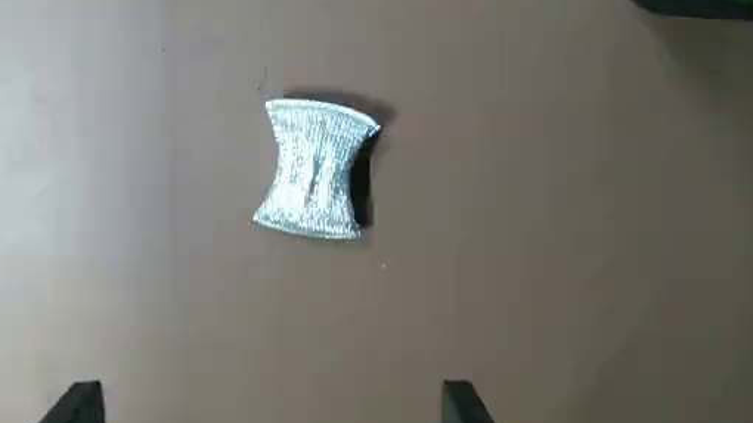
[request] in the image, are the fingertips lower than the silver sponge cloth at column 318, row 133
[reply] Yes.
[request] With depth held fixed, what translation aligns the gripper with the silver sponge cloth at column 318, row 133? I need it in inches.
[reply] Right: 0.6 inches; up: 2.4 inches.
